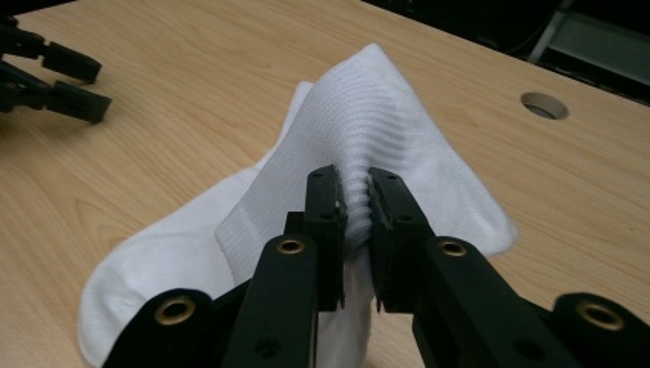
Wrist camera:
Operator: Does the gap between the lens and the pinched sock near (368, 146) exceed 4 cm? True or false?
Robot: True
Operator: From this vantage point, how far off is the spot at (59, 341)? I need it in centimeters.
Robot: 17.2 cm
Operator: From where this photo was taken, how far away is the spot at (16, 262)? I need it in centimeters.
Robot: 19.8 cm
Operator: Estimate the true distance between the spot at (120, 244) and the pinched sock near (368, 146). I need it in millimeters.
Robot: 182 mm
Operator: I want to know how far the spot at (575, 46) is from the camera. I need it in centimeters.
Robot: 135.6 cm
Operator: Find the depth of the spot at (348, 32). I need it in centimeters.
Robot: 43.3 cm
